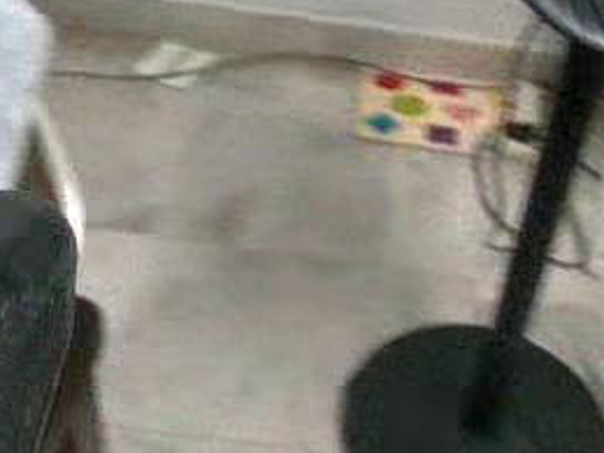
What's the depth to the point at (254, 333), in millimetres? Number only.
1086
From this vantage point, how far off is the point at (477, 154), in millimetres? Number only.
1353
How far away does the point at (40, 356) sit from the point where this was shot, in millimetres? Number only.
90
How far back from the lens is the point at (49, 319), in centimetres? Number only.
9.3
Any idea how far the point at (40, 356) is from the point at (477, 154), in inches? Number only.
51.1
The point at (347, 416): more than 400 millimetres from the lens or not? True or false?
True
